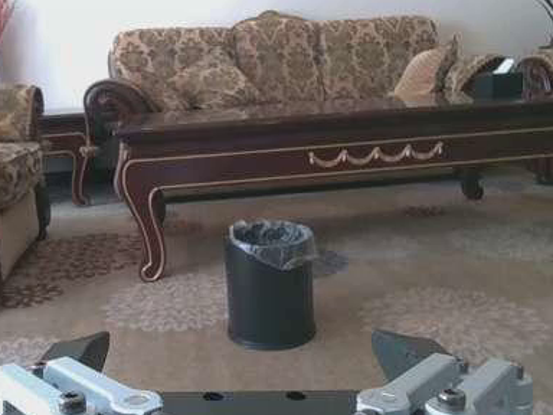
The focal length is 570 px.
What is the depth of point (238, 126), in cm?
177.7
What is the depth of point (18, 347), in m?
1.47
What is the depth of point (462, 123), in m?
1.87
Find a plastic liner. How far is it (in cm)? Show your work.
Location: (291, 248)
Edge pixels: (235, 245), (314, 245)
Apparent span = 314 − 235 = 79 px
Physical span ≈ 19.3 cm
Depth = focal length × physical span ÷ apparent span = 570 × 19.3 ÷ 79 = 139.3 cm
